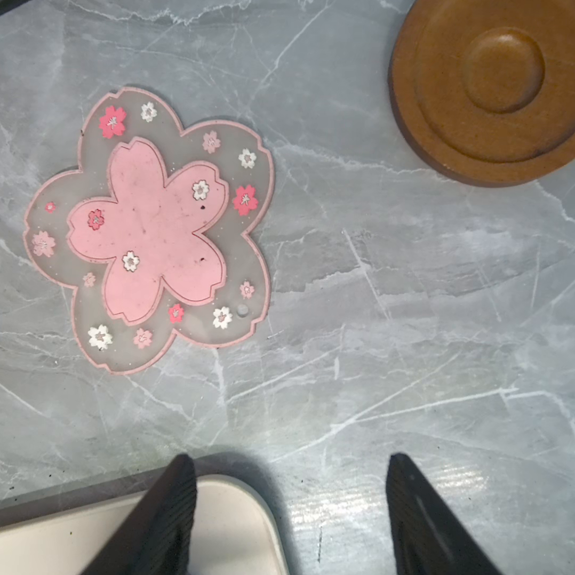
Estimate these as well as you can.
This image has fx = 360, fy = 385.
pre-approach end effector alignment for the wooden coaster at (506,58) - 0.115 metres to the right; 0.094 metres up
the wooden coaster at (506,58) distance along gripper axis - 0.148 metres
